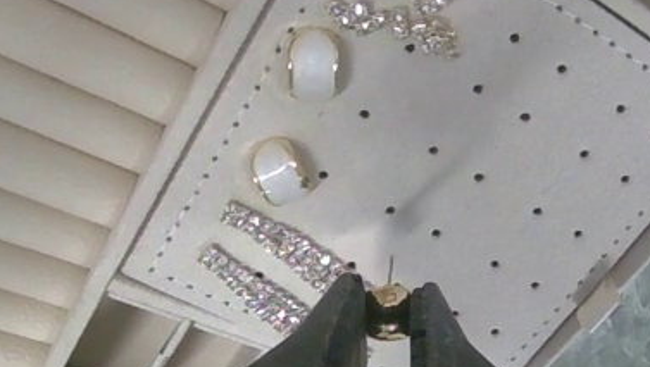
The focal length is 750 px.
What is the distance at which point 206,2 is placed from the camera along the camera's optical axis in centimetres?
14.6

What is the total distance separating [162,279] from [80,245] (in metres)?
0.02

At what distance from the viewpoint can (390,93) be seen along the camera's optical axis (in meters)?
0.15

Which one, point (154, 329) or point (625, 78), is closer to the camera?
point (625, 78)

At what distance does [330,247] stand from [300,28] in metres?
0.05

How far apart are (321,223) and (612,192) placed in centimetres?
6.4

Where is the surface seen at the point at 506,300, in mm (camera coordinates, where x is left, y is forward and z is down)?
(-43, 171, 28)

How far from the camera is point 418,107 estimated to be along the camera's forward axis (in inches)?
5.83

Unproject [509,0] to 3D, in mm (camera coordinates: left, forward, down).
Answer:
(-35, 137, -34)

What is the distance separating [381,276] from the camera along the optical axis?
16.8 centimetres

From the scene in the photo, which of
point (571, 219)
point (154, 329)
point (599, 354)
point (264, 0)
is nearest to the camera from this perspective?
point (264, 0)

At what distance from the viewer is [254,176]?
15.5cm

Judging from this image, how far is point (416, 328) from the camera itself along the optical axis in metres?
0.11

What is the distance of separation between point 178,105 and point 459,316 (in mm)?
79

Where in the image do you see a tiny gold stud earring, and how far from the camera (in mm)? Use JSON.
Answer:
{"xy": [388, 311], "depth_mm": 134}

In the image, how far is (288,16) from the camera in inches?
5.48

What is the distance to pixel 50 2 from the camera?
0.14m

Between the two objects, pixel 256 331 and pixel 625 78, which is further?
pixel 256 331
